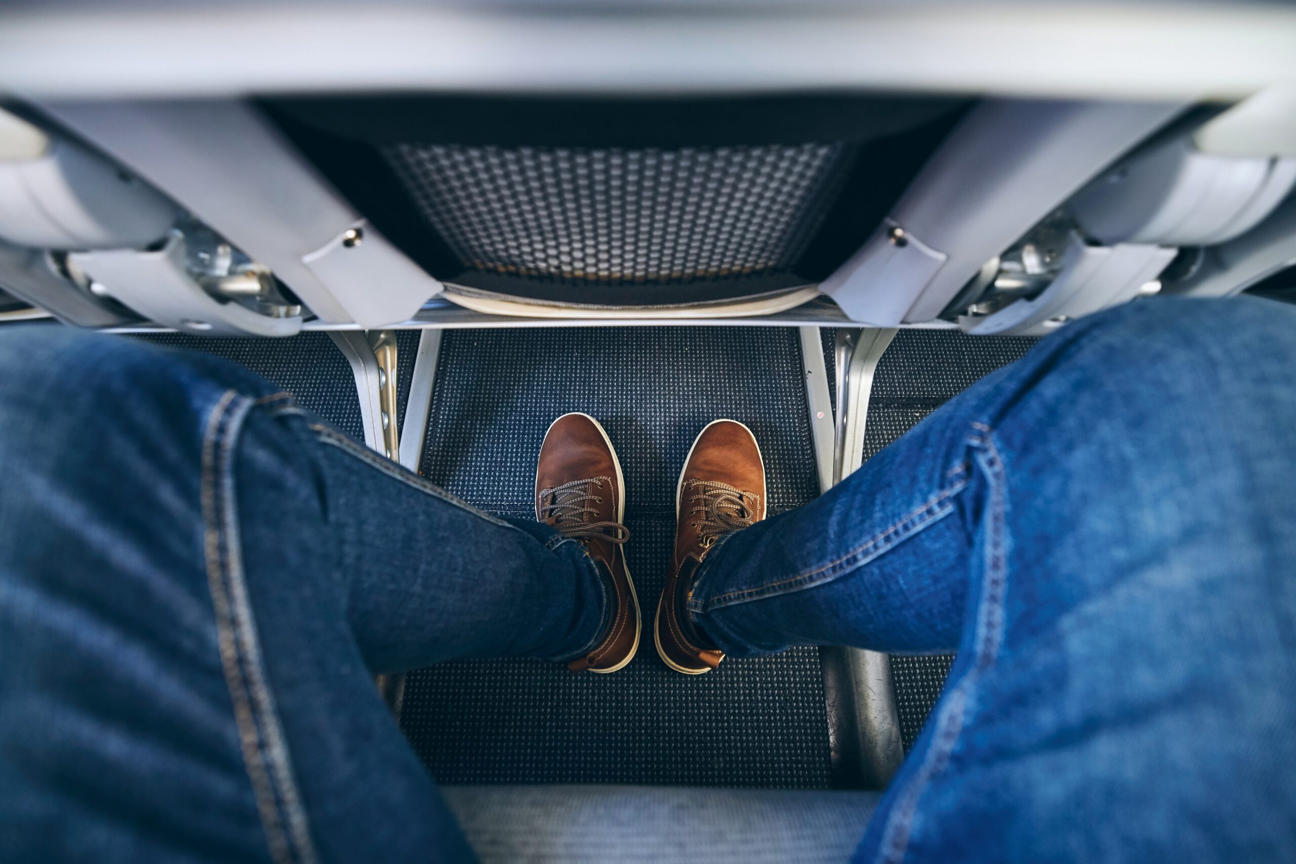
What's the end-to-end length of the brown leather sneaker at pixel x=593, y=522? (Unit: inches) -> Around 11.2 in, longest side.
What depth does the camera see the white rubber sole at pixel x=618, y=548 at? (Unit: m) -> I'd estimate 0.807 m.
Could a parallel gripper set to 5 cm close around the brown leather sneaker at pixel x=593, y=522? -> no
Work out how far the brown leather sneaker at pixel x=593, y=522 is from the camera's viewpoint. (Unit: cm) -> Estimated at 79.2 cm.
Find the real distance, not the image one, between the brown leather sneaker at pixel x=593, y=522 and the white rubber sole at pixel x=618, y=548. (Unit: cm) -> Best guess: 4.3 cm.
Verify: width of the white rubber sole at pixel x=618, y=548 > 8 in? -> no
